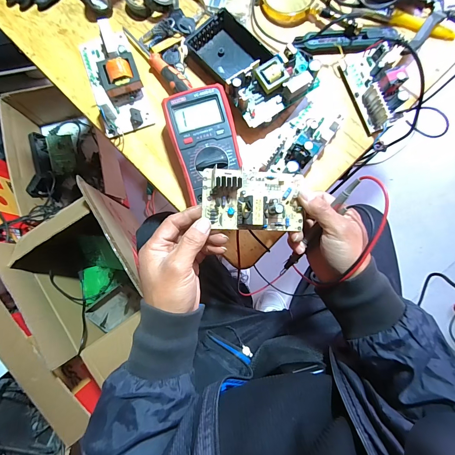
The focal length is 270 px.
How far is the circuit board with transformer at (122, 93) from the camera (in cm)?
41.4
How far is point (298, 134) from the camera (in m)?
0.382
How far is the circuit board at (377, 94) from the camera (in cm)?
41.5
